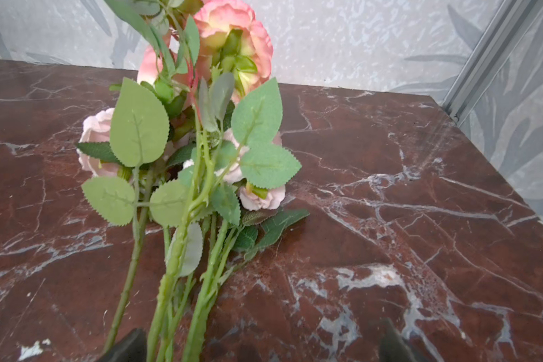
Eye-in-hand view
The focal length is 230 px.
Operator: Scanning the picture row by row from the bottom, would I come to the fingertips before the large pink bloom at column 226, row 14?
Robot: Yes
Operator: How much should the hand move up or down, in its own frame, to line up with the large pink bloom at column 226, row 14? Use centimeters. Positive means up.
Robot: 13.2
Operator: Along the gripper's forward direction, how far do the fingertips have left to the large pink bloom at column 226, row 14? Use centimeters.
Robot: 16.8
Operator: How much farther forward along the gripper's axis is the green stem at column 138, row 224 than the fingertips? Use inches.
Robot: 2.6
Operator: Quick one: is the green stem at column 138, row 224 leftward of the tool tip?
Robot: Yes
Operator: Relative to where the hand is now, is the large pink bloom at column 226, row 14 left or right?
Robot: left
